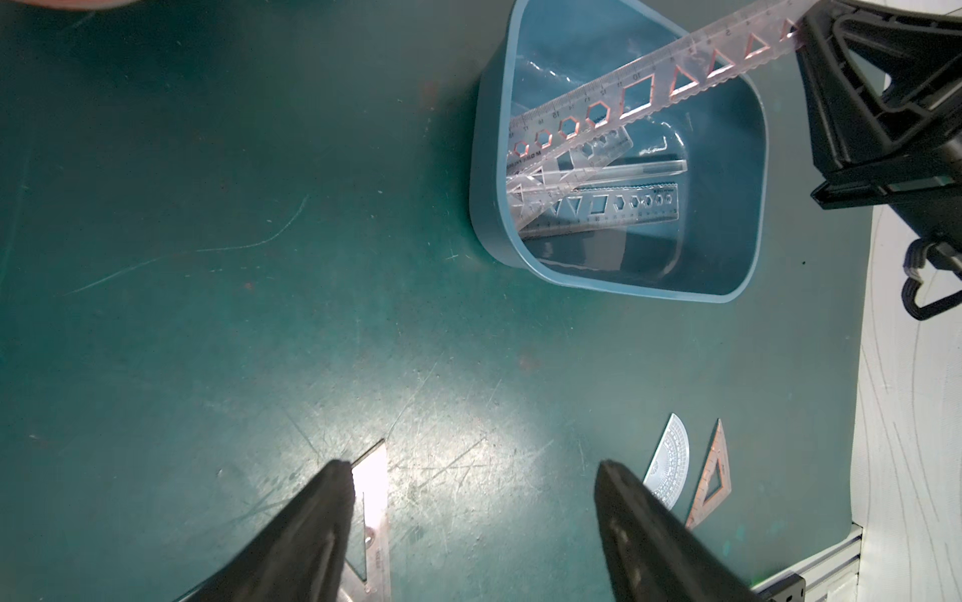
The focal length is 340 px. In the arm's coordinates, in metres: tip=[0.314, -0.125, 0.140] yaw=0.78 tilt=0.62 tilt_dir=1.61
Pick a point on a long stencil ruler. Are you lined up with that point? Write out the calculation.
Long stencil ruler: pixel (667, 78)
Spot straight below the gripper: (387, 373)
Offset right in the image: about 0.137 m
Offset up in the image: about 0.160 m
Image right, in the arm's axes = (cos(yaw), sin(yaw)) = (cos(0.78), sin(0.78)) = (0.711, 0.703)
Image up, in the arm's axes = (-sin(yaw), cos(yaw)) = (-0.703, 0.711)
Move = offset right * image right + offset up * image up = 0.137 * (0.711, 0.703) + 0.160 * (-0.703, 0.711) = (-0.015, 0.210) m
New position = tip + move = (0.314, -0.125) + (-0.015, 0.210) = (0.299, 0.085) m
Distance to move = sqrt((-0.015)^2 + 0.210^2) = 0.211 m
Lined up (within 0.02 m)? 0.211 >= 0.02, so no
